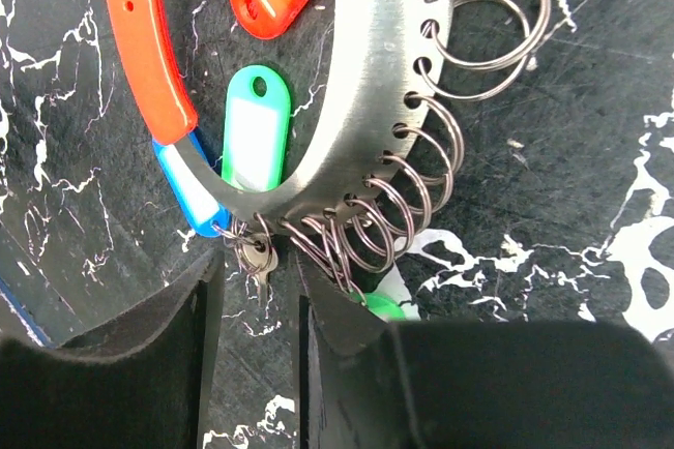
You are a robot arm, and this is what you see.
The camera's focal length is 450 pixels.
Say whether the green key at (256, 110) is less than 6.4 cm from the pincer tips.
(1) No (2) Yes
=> (2)
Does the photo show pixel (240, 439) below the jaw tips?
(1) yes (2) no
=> (1)
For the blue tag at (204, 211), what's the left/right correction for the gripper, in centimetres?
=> 1.8 cm left
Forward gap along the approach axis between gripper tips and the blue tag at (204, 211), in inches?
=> 0.7 in
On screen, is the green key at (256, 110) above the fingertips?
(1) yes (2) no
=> (1)
